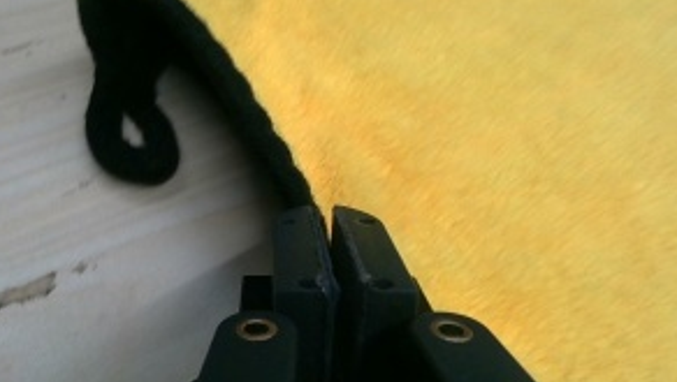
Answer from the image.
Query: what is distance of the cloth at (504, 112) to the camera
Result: Its depth is about 0.191 m.
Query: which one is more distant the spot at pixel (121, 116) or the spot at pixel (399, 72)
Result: That would be the spot at pixel (399, 72).
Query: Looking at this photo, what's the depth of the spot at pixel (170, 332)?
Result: Somewhere near 0.113 m.
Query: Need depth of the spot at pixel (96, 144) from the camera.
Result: Approximately 0.137 m.
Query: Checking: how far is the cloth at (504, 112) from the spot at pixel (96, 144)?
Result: My estimate is 0.139 m.
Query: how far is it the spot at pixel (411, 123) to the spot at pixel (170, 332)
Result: 0.104 m
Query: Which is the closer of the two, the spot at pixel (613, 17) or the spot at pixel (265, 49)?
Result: The spot at pixel (265, 49), it seems.
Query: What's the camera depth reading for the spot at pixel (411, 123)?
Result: The spot at pixel (411, 123) sits about 0.175 m away.
